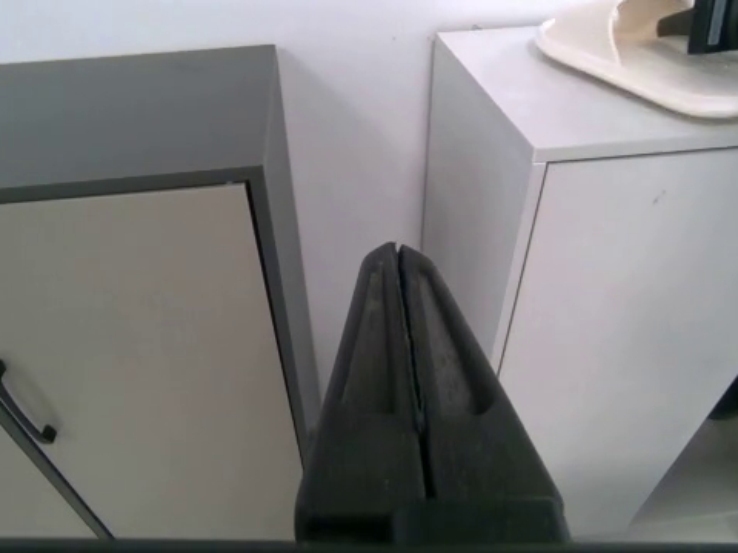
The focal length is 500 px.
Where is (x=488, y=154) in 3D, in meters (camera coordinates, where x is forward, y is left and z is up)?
(0.448, -0.106, 0.108)

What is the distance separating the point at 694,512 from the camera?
0.80 meters

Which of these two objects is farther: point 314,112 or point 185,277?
point 314,112

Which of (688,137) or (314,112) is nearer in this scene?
(688,137)

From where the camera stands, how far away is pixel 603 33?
473mm

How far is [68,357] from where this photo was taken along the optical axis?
0.43m

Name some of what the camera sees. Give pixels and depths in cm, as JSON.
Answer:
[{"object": "dark cabinet", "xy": [66, 169], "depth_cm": 35.2}]

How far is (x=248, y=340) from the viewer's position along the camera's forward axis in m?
0.44

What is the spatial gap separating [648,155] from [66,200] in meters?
0.42

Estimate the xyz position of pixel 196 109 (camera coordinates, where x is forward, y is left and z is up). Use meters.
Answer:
(0.423, 0.147, 0.141)

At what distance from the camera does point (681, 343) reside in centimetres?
51.8

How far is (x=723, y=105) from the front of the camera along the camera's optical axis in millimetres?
390

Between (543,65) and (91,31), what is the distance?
0.47 m

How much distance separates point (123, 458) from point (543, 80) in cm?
56.9

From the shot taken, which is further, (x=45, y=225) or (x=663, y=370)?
(x=663, y=370)

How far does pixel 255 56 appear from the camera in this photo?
0.54 meters

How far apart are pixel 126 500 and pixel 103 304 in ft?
1.04

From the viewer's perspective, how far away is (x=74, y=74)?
19.94 inches
